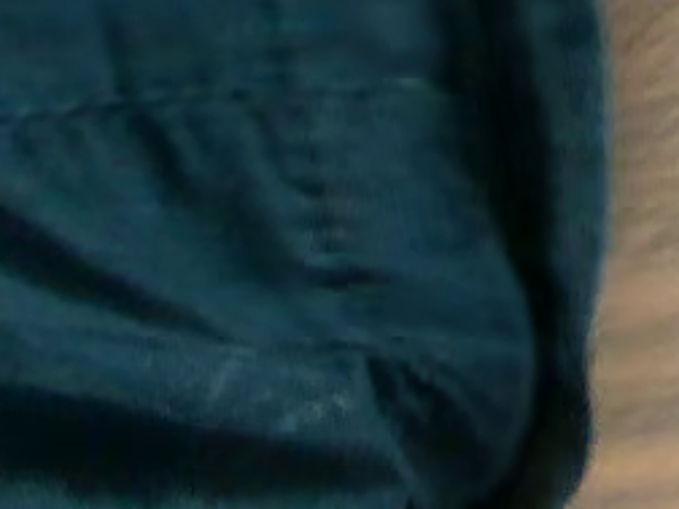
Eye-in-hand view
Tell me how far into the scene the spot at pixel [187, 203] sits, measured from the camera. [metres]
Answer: I'd say 0.09 m.
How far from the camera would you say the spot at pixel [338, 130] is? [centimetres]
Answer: About 8 cm from the camera.
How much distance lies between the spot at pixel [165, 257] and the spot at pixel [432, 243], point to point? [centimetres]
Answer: It's about 3 cm.
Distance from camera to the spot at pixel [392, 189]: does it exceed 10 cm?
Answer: No
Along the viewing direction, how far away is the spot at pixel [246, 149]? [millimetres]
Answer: Roughly 83 mm from the viewpoint.
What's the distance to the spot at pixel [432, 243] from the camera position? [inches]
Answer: The depth is 3 in.
